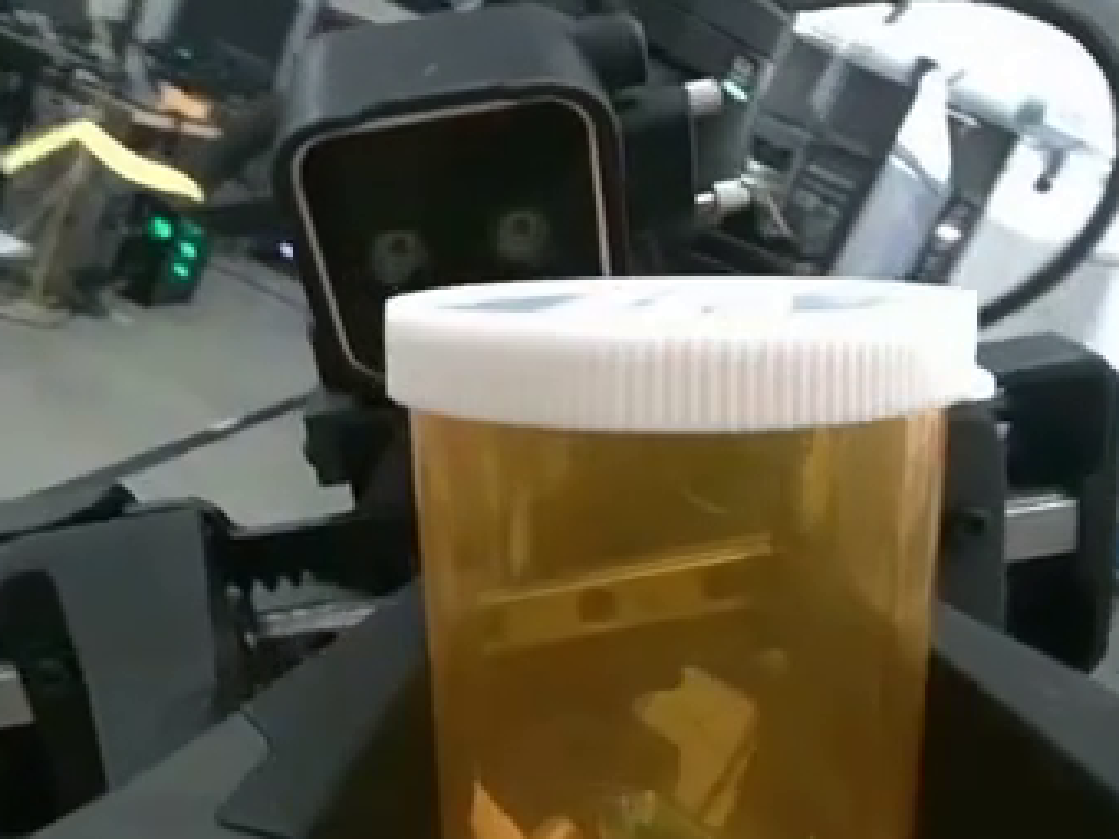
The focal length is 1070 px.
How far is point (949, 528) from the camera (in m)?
0.147
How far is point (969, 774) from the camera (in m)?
0.081
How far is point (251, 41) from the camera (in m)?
5.092
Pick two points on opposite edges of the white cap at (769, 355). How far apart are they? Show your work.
True size ≈ 4.2 cm
Edge pixels: (390, 355), (975, 355)
Apparent size = 975 − 390 = 585 px
